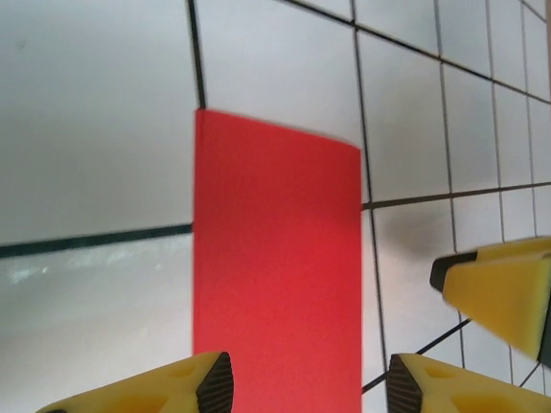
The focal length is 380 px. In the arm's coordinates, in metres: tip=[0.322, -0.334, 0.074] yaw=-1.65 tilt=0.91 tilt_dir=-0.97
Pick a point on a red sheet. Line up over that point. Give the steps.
Red sheet: at (278, 206)
Spot straight below the gripper: (187, 332)
Gap right in the picture ≈ 0.042 m
Gap up in the picture ≈ 0.050 m
Picture right, in the arm's axes = (cos(yaw), sin(yaw)) = (cos(-1.65), sin(-1.65)) = (-0.079, -0.997)
Picture up, in the arm's axes = (-sin(yaw), cos(yaw)) = (0.997, -0.079)
Move = gap right · picture right + gap up · picture up = 0.042 · (-0.079, -0.997) + 0.050 · (0.997, -0.079) = (0.047, -0.046) m
New position = tip + move = (0.322, -0.334) + (0.047, -0.046) = (0.369, -0.380) m
Distance to move = √(0.047² + (-0.046)²) = 0.066 m
Lined up to begin with (within 0.02 m)? 0.066 ≥ 0.02, so no
